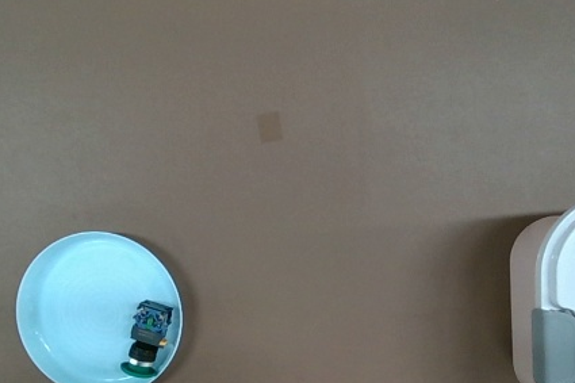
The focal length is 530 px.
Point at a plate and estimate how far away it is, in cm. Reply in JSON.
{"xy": [81, 291], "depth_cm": 58.6}
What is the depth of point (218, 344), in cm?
58.9
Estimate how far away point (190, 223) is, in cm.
57.5
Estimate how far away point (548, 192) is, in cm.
55.2
